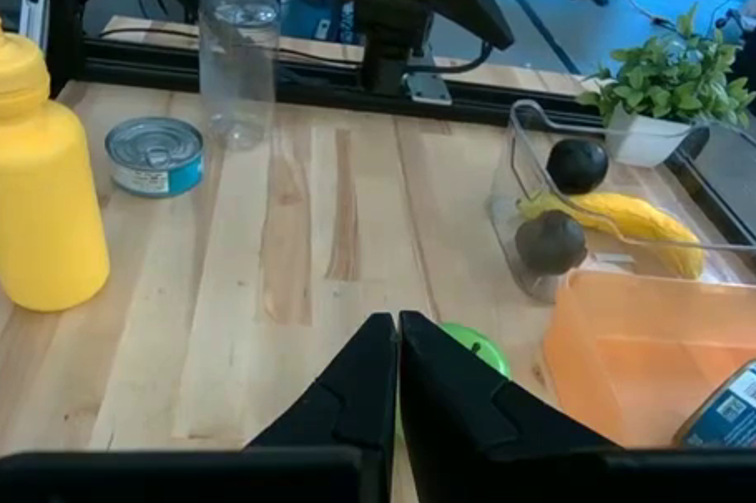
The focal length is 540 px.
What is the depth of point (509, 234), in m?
0.50
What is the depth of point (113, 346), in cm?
36.9
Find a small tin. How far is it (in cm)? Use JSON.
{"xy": [152, 143], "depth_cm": 48.9}
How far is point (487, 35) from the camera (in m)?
0.30
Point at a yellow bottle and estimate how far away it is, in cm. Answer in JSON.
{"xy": [12, 143], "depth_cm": 29.4}
